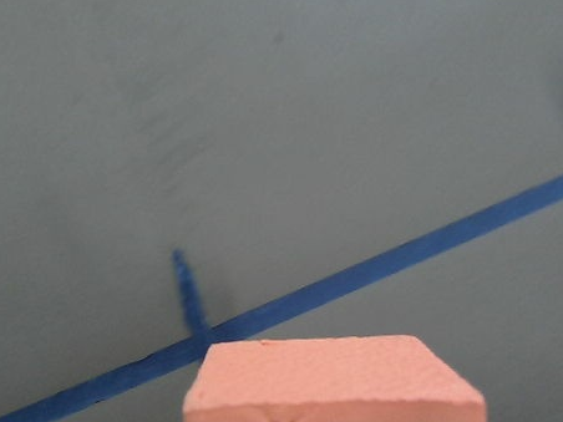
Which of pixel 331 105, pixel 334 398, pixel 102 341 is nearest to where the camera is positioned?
pixel 334 398

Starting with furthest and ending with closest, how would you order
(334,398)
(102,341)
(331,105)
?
1. (331,105)
2. (102,341)
3. (334,398)

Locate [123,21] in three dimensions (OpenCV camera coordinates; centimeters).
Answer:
(-7.0, -8.4, 25.7)

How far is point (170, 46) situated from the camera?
0.257 m

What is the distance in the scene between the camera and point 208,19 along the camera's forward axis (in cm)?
26.0

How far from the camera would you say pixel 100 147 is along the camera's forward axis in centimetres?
24.8

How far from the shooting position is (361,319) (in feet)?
0.802

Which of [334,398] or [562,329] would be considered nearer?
[334,398]

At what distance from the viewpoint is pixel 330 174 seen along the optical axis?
25.3 cm

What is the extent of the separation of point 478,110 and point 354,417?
0.613 feet

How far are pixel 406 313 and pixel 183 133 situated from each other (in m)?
0.123

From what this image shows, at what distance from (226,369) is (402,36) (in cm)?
18.7

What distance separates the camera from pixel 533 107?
0.866ft

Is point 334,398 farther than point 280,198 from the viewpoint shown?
No

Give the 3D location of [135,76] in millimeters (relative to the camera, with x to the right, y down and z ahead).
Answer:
(-64, -59, 254)

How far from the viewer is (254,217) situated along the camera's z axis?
24.8cm

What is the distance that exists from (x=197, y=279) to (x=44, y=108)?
0.099 meters

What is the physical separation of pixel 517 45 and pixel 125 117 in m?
0.182

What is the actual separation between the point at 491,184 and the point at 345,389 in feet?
0.539

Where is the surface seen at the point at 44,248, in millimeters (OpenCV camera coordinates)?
(-98, 15, 241)

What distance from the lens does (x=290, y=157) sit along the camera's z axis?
0.253m

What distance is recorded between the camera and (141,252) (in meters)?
0.243

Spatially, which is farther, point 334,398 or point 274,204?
point 274,204
